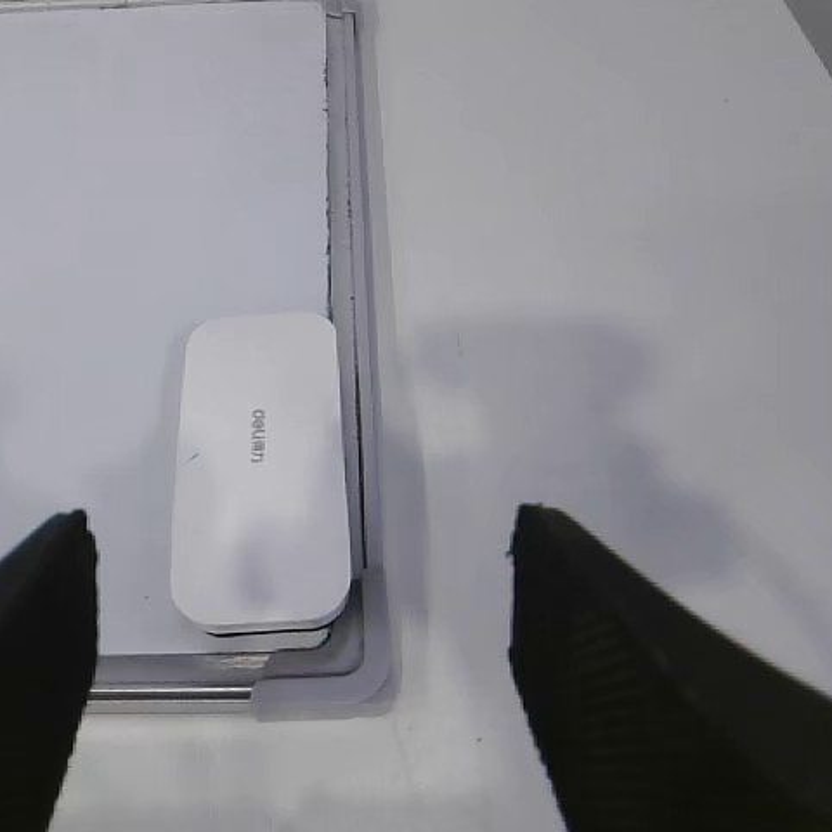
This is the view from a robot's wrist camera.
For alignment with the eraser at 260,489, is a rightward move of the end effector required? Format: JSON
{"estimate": false}
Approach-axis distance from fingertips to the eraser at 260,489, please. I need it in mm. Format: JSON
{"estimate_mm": 156}
